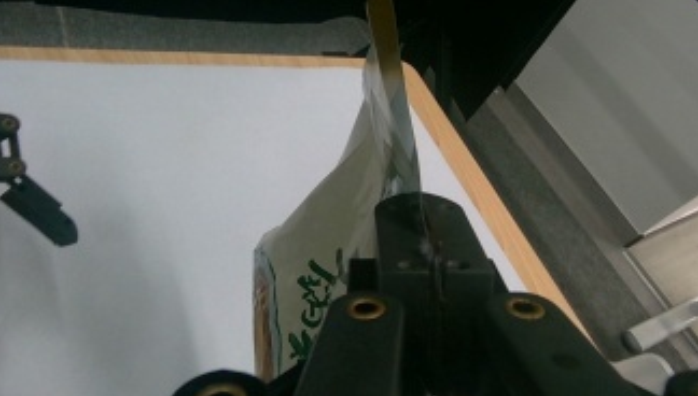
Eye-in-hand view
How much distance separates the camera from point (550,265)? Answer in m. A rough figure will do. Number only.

1.4

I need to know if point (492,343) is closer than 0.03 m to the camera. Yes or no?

no

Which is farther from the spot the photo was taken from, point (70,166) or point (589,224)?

point (589,224)

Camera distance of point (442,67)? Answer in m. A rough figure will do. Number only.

1.5

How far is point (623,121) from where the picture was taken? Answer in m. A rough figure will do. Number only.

1.6

